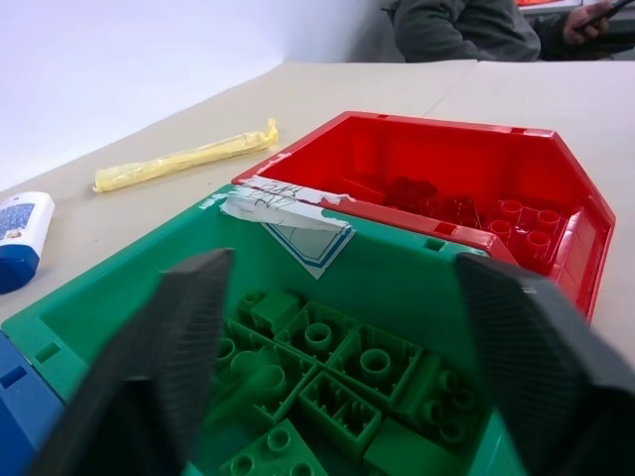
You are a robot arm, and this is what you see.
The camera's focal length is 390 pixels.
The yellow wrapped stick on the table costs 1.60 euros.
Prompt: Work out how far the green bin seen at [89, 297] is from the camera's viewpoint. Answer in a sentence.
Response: The camera is separated from the green bin seen at [89, 297] by 17.4 centimetres.

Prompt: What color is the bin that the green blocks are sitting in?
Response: Green

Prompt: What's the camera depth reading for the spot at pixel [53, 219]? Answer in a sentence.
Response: The spot at pixel [53, 219] has a depth from the camera of 41.3 centimetres.

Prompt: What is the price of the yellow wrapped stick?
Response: The yellow wrapped stick costs 1.60 euros.

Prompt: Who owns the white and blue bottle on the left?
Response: Can't tell from the photo.

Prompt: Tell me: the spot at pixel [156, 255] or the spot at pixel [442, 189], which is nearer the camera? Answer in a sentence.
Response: When the spot at pixel [156, 255] and the spot at pixel [442, 189] are compared by distance to the camera, the closer is the spot at pixel [156, 255].

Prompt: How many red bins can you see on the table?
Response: One

